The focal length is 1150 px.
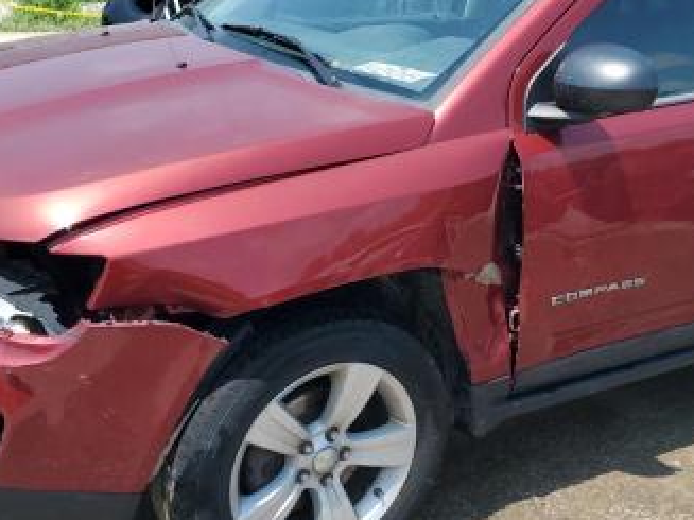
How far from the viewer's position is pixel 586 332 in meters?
3.36

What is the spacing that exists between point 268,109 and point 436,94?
44 centimetres

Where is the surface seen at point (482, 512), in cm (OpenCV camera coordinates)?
(42, 78, 351)

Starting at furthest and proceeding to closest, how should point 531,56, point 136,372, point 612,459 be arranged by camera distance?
point 612,459, point 531,56, point 136,372

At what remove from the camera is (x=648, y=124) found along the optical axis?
328cm

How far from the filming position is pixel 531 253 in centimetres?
310

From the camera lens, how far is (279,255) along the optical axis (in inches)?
105

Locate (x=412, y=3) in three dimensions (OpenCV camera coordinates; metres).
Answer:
(0.20, -0.79, 3.54)

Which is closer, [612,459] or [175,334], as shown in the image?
[175,334]

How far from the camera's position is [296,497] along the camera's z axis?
2975 millimetres

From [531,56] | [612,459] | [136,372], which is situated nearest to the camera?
[136,372]

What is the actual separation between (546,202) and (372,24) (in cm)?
85

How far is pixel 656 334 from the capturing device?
11.7 feet

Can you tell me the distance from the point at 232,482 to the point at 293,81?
109cm

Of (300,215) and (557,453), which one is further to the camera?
(557,453)

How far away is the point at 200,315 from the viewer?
267 centimetres

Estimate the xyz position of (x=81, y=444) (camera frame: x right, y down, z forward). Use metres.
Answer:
(-0.59, 0.41, 2.62)

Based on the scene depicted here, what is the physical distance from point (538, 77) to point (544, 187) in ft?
0.99

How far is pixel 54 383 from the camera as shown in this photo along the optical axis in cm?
253

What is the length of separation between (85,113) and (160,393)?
772 mm

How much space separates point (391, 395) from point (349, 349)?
261mm

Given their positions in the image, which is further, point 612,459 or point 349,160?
point 612,459

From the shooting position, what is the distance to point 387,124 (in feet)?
9.54
